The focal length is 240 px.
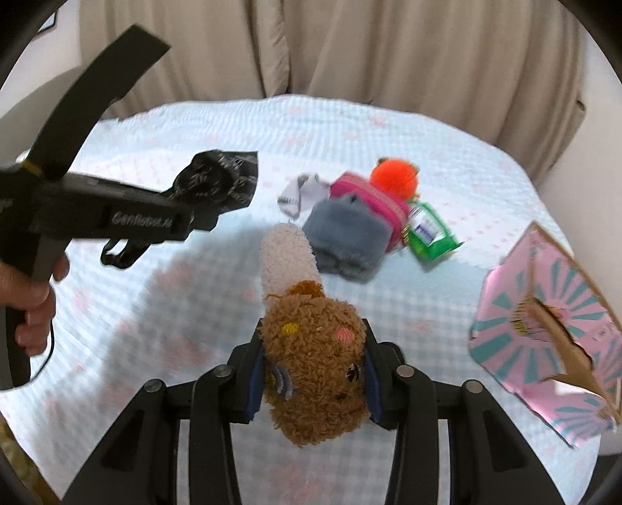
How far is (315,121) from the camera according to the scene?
44.0 cm

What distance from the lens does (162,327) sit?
18.2 cm

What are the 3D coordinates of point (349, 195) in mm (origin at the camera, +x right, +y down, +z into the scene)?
(38, -62, 217)

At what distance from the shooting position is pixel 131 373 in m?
0.15

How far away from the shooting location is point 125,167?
33.8 cm

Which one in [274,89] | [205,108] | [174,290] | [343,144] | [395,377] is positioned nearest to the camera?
[395,377]

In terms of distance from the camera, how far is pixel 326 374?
83 mm

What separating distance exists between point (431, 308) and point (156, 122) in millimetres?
727

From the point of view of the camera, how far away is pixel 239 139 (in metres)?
0.39

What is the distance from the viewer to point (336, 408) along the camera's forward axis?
8.2cm

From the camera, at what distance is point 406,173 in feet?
0.95

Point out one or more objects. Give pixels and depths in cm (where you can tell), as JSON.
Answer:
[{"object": "pink zip pouch", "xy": [369, 198], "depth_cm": 22.8}, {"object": "patterned pink cardboard box", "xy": [544, 330]}, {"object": "plain light wall", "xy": [599, 128]}, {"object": "bed", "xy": [389, 128], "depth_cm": 44.3}, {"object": "orange pompom", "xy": [395, 177], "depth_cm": 28.7}]

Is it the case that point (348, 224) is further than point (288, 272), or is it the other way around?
point (348, 224)

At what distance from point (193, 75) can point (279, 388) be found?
95.3 cm

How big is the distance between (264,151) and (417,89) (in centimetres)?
60.0

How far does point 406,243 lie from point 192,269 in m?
0.23

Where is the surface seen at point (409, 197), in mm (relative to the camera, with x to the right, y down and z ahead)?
(136, -88, 298)

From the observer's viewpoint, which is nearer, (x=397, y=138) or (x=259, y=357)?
(x=259, y=357)
